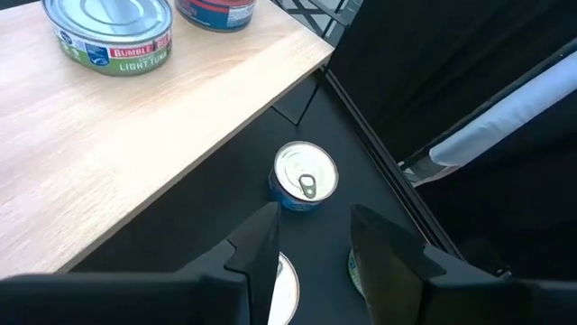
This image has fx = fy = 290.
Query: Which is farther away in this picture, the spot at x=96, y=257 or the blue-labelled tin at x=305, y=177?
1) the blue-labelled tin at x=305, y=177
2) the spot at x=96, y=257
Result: 1
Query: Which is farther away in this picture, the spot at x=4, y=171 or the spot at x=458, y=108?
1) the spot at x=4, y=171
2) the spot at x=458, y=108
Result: 2
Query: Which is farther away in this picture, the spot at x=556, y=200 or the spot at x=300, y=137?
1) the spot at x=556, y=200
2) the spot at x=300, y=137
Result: 1
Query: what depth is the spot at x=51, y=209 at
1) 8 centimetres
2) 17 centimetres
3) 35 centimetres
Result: 2
